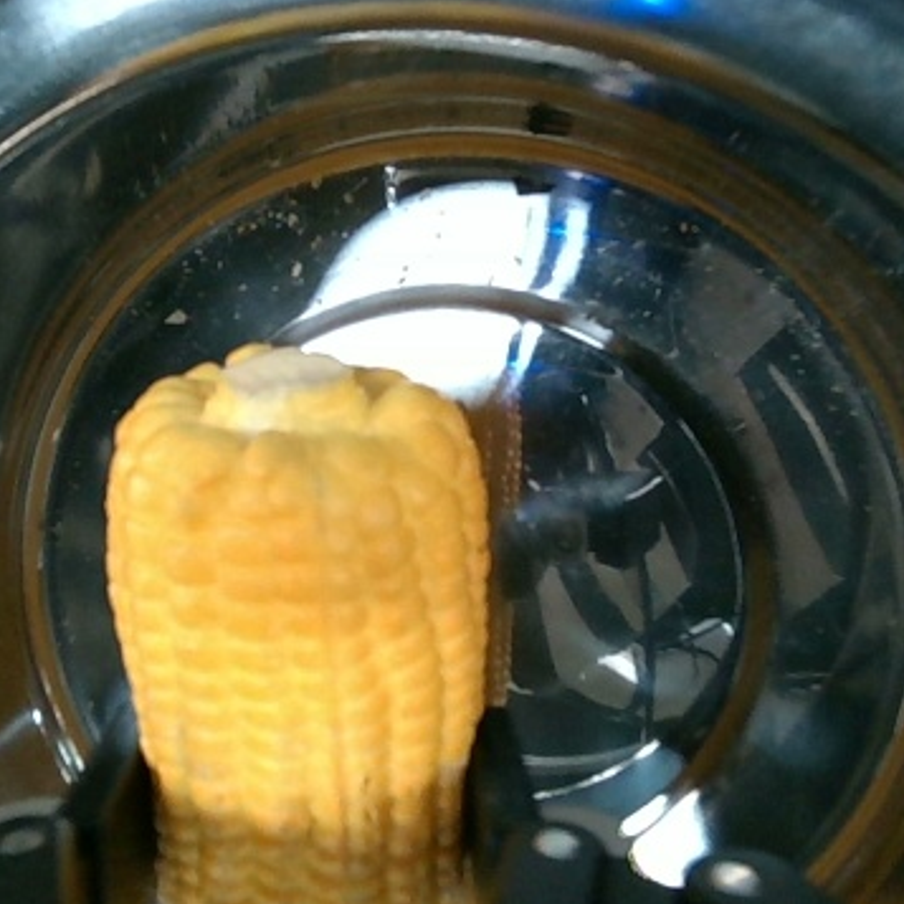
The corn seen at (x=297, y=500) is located 70 millimeters from the end effector's fingertips.
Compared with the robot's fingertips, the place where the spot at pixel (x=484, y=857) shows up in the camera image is lower.
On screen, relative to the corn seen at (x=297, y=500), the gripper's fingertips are lower.
